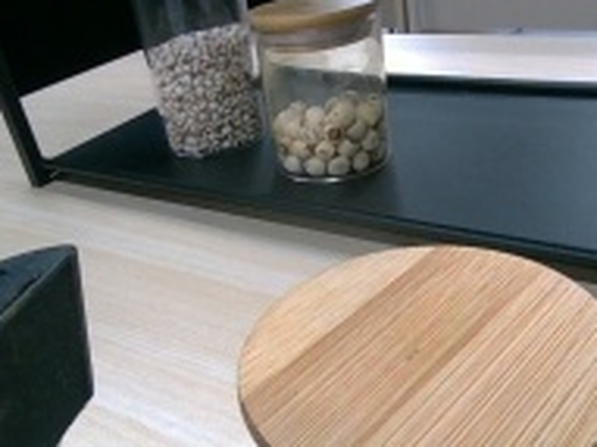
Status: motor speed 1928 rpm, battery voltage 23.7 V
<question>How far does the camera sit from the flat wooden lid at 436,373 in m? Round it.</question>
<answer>0.13m</answer>
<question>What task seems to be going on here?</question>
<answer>It isn't certain from one photo, but it may be handling or arranging food storage containers.</answer>
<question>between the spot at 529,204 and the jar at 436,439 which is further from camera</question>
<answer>the spot at 529,204</answer>
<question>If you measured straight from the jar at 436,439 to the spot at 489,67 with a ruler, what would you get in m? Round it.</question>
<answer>0.49m</answer>
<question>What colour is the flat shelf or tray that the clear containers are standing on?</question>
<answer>It is a very dark colour, close to black.</answer>
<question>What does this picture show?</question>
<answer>Two clear containers of dried, seed-like food stand on a dark shelf or tray, with a round wooden lid or board in the foreground above a pale wood-grain surface.</answer>
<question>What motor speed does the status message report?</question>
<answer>The motor speed is reported as 1928 rpm.</answer>
